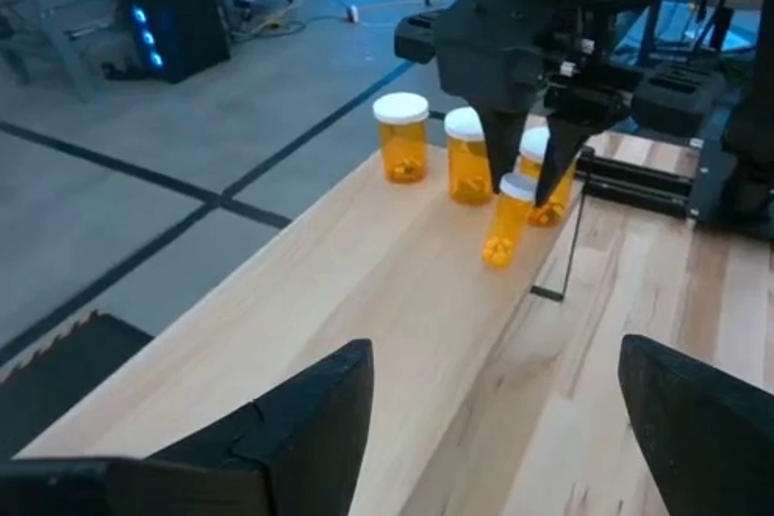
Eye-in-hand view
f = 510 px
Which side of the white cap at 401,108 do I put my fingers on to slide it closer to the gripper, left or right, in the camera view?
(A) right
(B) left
(B) left
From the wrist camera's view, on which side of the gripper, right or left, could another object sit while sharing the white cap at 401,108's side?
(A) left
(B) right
(A) left
